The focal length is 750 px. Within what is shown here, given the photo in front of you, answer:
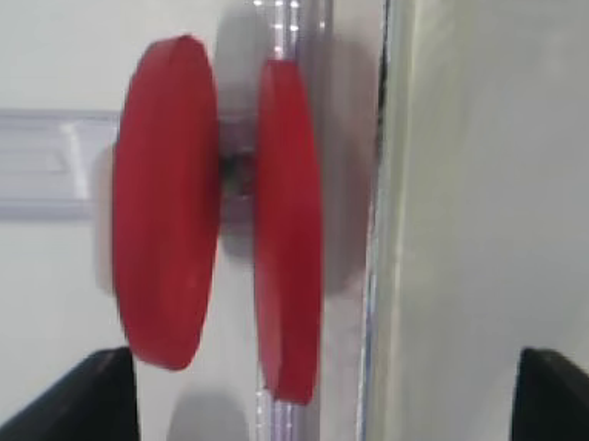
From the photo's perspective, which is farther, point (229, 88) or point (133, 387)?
point (229, 88)

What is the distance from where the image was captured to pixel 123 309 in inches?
6.16

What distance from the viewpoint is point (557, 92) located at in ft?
0.719

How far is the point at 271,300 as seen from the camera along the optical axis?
173 mm

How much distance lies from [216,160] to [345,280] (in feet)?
0.190

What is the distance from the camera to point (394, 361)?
0.827ft

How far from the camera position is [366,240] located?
0.779 feet

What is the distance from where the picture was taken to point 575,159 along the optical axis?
8.87 inches

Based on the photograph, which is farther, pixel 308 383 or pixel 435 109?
pixel 435 109

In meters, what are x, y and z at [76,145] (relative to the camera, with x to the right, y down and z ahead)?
(-0.067, -0.023, 0.235)

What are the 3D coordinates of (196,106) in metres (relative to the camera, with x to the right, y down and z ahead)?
(-0.024, -0.028, 0.186)

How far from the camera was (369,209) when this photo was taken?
234 mm

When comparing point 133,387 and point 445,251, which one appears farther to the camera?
point 445,251

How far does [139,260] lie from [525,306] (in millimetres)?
140

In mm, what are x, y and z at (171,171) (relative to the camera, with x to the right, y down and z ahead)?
(-26, -10, 158)

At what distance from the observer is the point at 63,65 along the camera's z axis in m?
0.228

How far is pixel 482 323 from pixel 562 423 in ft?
0.496

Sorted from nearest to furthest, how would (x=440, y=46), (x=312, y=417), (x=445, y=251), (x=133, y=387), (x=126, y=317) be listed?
(x=133, y=387), (x=126, y=317), (x=440, y=46), (x=445, y=251), (x=312, y=417)

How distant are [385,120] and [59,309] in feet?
0.409

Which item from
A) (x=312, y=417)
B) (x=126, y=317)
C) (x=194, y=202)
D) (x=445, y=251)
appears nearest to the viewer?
(x=126, y=317)

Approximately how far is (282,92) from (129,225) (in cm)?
4.5

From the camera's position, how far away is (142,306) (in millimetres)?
158

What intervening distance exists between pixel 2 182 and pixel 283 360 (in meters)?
0.124
